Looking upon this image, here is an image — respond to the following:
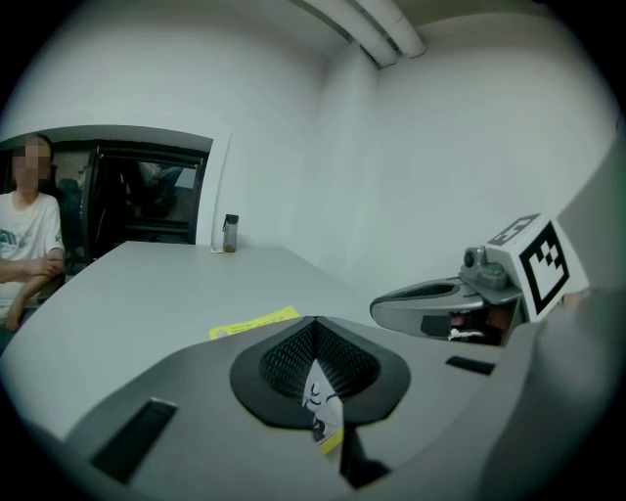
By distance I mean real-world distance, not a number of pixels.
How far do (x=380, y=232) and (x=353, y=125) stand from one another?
2.108 ft

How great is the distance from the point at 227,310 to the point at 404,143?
107.0 centimetres

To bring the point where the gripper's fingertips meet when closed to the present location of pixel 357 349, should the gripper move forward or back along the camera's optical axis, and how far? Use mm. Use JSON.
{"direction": "back", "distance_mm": 48}

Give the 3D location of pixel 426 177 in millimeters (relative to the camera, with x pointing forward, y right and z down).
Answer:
(573, 551, -343)

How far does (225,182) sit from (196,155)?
385 mm

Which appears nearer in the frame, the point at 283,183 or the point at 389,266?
the point at 389,266

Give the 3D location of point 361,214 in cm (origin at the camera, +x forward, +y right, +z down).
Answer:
(86.0, 29.2, -20.3)

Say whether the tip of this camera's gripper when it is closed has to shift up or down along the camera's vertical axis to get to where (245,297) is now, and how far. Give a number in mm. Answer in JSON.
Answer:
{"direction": "down", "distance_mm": 83}

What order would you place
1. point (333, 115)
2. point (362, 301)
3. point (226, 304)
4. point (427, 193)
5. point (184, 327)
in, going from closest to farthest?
point (184, 327) → point (226, 304) → point (362, 301) → point (427, 193) → point (333, 115)

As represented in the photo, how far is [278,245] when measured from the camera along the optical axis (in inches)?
40.62

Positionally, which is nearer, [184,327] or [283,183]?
[184,327]

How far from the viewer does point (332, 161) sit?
774mm

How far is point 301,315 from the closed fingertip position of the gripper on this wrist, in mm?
270

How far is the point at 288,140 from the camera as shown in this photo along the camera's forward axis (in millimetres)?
866

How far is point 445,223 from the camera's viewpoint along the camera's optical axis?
52.1 cm

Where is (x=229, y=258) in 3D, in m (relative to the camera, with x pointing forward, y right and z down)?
(0.627, -0.386, 0.049)

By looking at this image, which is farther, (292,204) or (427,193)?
(292,204)

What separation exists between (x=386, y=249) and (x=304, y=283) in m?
0.479

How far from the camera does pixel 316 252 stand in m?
0.833

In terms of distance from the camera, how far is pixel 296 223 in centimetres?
99.0

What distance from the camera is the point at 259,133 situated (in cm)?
75.7

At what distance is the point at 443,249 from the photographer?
20.69 inches

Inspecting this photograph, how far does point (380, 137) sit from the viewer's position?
749 millimetres

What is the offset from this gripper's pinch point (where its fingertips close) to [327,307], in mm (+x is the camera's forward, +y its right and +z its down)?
(299, 32, 119)

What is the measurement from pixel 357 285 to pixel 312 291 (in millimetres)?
459

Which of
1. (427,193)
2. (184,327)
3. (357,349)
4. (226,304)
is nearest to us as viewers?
(357,349)

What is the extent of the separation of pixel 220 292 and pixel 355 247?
0.745 metres
